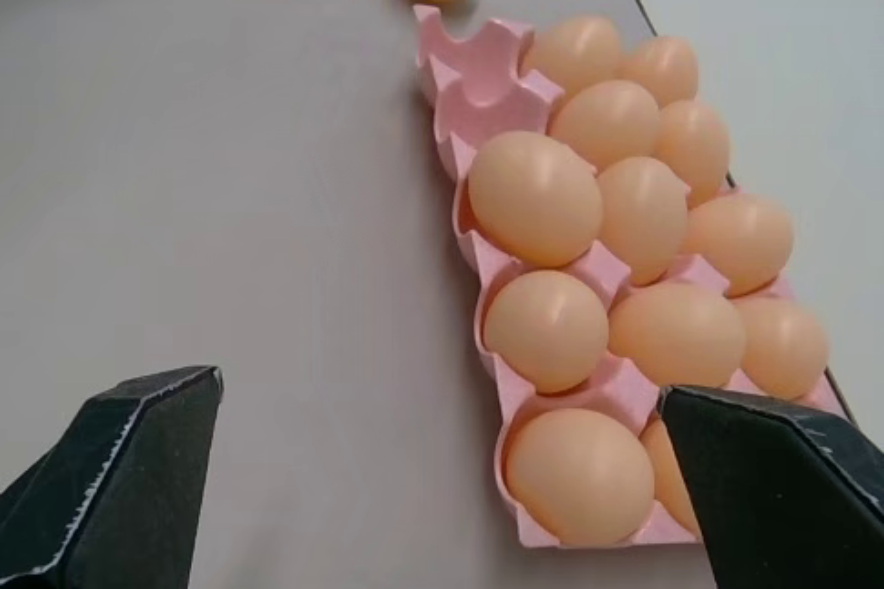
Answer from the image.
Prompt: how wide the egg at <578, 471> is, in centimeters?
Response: approx. 4.2 cm

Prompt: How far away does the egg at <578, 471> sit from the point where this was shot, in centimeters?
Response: approx. 19.9 cm

